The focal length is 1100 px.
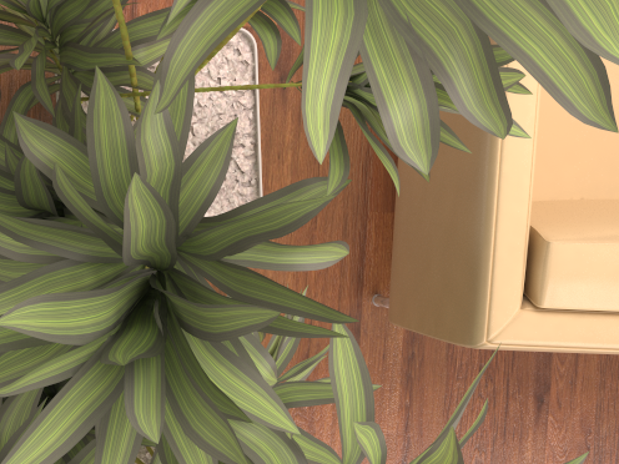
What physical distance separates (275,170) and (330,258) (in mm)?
1003

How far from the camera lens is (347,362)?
147 centimetres

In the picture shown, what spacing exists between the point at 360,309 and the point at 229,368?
4.52ft

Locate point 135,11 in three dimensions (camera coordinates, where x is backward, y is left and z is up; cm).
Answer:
(-263, 41, 51)

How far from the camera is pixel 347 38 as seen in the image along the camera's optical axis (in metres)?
1.07

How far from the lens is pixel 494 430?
280 cm

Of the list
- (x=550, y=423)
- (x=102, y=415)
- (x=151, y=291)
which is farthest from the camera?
(x=550, y=423)

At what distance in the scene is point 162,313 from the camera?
1.35 m

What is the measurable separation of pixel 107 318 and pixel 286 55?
1.49 meters

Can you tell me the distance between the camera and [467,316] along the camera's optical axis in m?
2.02

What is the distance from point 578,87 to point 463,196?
101 cm

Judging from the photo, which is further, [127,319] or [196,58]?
[127,319]

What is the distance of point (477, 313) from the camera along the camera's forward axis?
1982 millimetres

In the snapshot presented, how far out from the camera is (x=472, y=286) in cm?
201

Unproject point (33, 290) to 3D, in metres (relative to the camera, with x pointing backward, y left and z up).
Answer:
(-1.47, 0.37, -0.08)

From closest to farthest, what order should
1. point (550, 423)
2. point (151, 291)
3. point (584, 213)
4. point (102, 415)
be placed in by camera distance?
point (102, 415) < point (151, 291) < point (584, 213) < point (550, 423)

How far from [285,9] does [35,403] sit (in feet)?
2.30

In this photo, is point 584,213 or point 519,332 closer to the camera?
point 519,332

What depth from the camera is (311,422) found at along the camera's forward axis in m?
2.72

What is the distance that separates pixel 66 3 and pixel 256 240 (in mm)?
759

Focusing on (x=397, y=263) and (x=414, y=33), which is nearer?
(x=414, y=33)

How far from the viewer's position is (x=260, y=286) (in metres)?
1.50

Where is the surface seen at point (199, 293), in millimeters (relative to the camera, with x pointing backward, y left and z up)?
(-1441, 145, -81)
